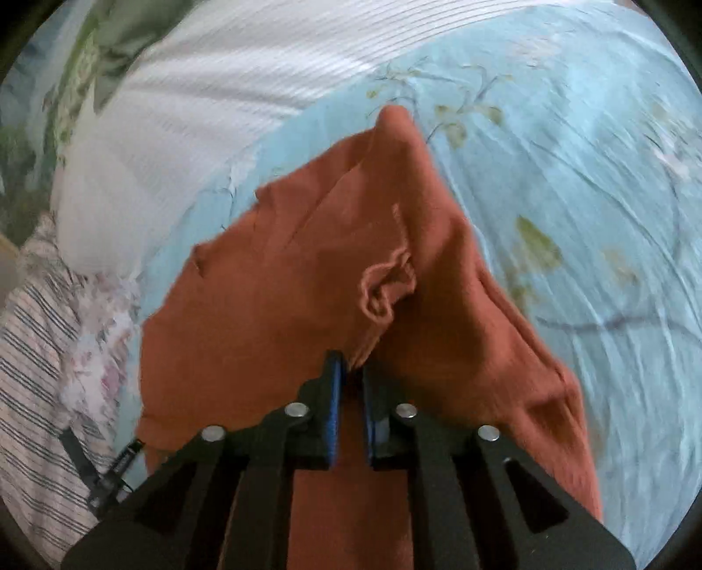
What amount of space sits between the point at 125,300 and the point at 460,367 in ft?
2.507

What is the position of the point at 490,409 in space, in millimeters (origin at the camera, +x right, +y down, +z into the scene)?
(52, 44, 83)

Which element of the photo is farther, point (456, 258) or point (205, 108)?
point (205, 108)

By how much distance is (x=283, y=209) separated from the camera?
258 mm

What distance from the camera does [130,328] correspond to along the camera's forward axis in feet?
1.655

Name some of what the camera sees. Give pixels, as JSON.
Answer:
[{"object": "flat shirt", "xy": [307, 281]}]

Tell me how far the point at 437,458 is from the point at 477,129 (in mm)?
213

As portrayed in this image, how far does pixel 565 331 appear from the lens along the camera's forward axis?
95 millimetres

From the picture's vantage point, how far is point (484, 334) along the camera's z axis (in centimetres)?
9.6

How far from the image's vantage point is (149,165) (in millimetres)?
333

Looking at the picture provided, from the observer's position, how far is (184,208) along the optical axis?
42.3 cm

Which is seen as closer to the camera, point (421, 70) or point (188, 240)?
point (421, 70)

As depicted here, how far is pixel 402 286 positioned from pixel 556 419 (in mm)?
94

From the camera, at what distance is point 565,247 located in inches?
4.25

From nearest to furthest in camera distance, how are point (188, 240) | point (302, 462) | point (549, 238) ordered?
point (302, 462)
point (549, 238)
point (188, 240)

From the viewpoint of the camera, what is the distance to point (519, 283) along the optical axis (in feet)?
0.392

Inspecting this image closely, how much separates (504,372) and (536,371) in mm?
15

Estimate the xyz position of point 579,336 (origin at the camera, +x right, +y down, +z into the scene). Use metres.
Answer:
(0.107, 0.022, 0.090)
